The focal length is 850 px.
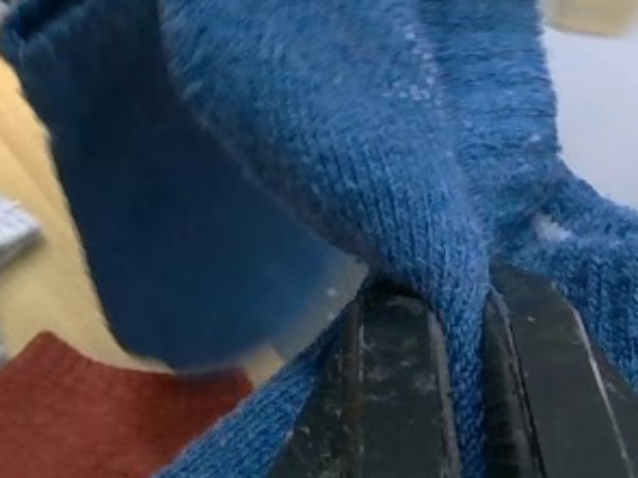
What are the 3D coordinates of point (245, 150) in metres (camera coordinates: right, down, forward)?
(-0.008, -0.010, 0.099)

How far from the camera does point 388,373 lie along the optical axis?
0.243ft

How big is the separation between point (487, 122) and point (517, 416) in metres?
0.052

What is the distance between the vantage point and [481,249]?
0.090 meters

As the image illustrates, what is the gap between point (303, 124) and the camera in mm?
93

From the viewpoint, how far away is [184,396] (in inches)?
10.47

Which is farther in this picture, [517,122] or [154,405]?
[154,405]

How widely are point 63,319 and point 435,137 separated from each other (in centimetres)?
20.8

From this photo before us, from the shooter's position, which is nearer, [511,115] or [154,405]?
[511,115]

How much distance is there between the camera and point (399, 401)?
0.071 metres

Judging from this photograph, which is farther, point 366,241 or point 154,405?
point 154,405

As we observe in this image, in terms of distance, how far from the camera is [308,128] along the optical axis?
0.093m

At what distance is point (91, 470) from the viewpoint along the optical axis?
9.68 inches

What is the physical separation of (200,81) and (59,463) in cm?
17.7

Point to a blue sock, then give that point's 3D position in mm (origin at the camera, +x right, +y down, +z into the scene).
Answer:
(331,117), at (2, -14, 94)

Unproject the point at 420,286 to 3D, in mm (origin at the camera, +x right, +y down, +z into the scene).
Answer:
(10, 5, 85)

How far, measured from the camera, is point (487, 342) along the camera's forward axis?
8.3 centimetres
